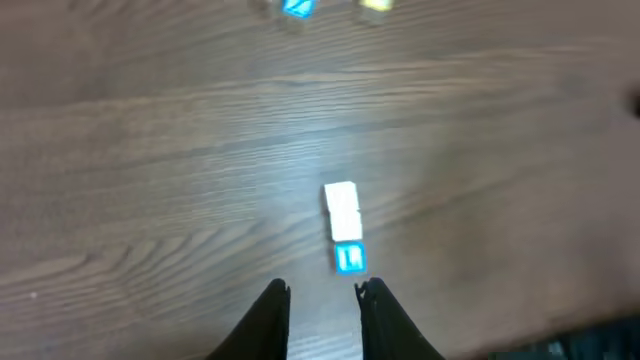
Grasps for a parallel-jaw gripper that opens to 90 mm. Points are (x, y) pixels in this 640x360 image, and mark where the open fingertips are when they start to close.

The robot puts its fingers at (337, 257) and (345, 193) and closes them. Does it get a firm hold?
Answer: No

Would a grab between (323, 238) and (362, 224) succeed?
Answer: Yes

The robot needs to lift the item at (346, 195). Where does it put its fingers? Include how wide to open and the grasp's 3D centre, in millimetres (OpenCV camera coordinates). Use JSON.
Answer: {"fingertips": [[318, 230], [364, 223]], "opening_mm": 52, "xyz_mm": [23, 52, 364]}

